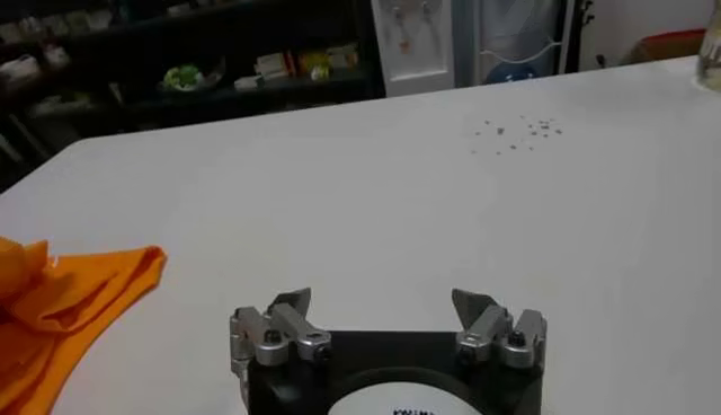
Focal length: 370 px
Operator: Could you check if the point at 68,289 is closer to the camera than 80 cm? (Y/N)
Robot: Y.
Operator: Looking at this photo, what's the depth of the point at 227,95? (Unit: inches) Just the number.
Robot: 72.6
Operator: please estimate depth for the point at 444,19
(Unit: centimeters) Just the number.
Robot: 142.1
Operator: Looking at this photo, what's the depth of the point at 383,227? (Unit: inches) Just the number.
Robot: 15.6
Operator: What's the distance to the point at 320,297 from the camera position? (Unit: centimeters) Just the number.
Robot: 34.1
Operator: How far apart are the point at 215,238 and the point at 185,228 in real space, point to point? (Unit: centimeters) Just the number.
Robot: 6.0
